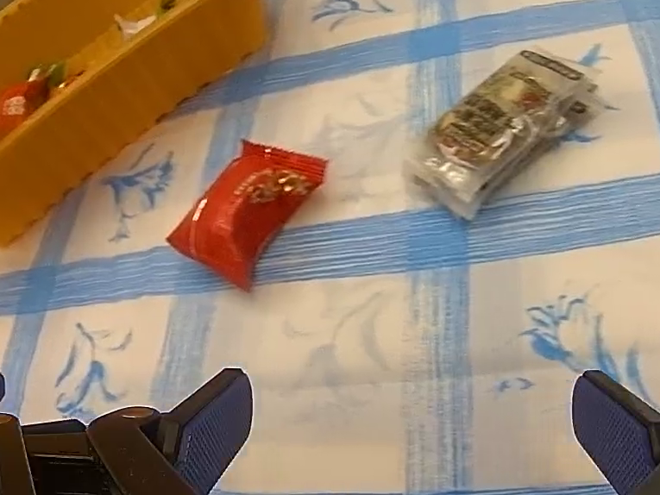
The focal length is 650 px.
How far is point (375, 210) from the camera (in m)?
0.275
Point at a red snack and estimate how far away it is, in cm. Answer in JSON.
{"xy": [248, 203], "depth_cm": 26.1}
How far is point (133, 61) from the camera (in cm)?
30.9
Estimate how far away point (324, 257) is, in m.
0.268
